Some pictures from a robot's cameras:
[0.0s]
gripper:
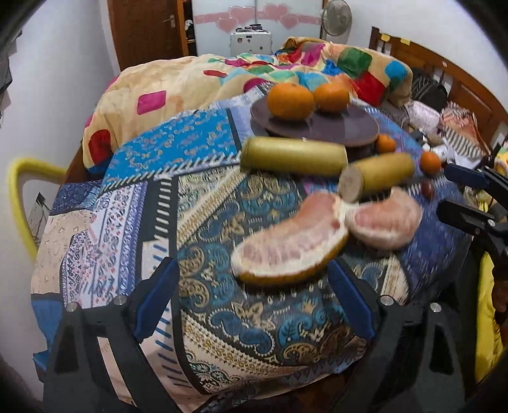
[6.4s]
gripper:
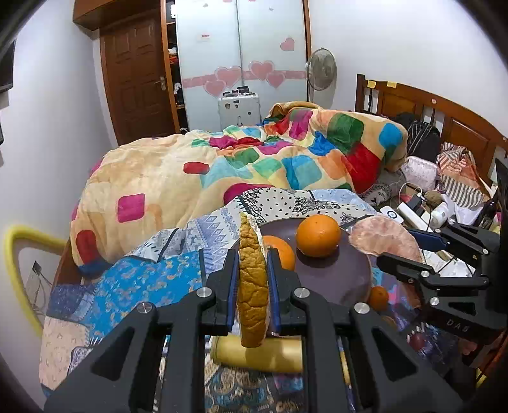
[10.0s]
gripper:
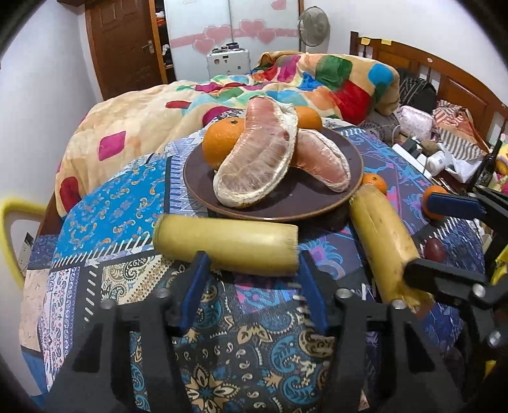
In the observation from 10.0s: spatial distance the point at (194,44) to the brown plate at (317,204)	201.4 cm
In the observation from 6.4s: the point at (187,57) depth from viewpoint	139.3 cm
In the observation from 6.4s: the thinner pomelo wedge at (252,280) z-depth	10.2 cm
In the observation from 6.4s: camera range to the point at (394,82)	90.9 cm
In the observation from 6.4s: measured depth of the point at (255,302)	9.7 cm
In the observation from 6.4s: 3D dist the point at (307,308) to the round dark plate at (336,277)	19.1 cm
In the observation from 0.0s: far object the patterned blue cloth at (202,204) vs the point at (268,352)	the patterned blue cloth at (202,204)
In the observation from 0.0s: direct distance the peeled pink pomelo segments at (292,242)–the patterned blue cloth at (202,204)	9.3 cm
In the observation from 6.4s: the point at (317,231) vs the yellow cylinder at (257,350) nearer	the yellow cylinder at (257,350)
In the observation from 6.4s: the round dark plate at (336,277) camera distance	22.8 cm
